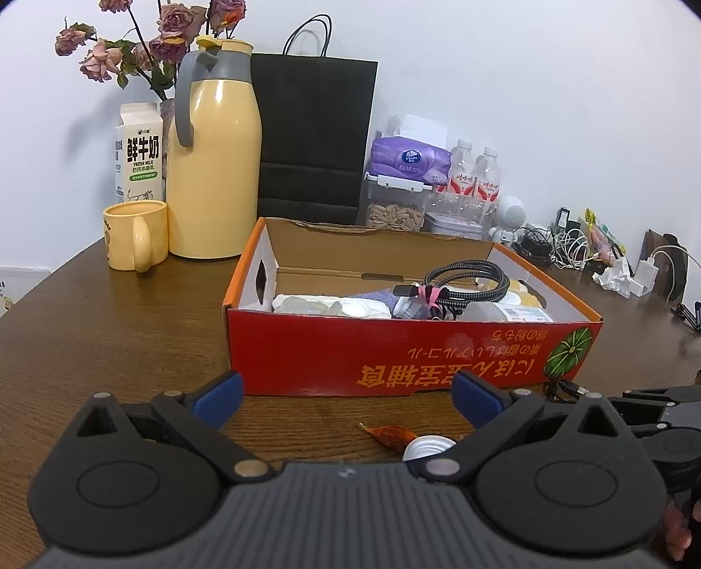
Check if the white threaded cap at <427, 446> is closer to camera than the tall yellow thermos jug at <214, 153>. Answer in JSON.
Answer: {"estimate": true}
Taking depth into account, what's the distance between the black paper bag at <313, 131> and the tall yellow thermos jug at <214, 153>? Give it in inches. Answer in JSON.
Answer: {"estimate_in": 7.8}
Estimate the distance between the camera and the yellow mug at <136, 234>. Give it in inches. Answer in JSON.
Answer: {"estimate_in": 12.6}
Which has more distance from the camera: the black paper bag at <313, 131> or the dried orange-red petal at <390, 435>? Answer in JSON.
Answer: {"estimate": "black paper bag"}
Give me the direct distance from the dried orange-red petal at <390, 435> to the white threaded cap at <427, 446>. Give it in inches. Answer in JSON.
Answer: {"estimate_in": 1.0}
The surface at <591, 270> or the surface at <359, 265>, which one's closer? Answer in JSON.
Answer: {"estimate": "surface at <359, 265>"}
Depth to the surface at <332, 60>, please. Give it in inches. Answer in JSON.
Answer: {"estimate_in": 17.6}
What's the front-to-back distance from the surface at <318, 334> to the surface at <446, 374>, relative to the camera? Give it in inches. Answer in JSON.
Answer: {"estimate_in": 1.3}
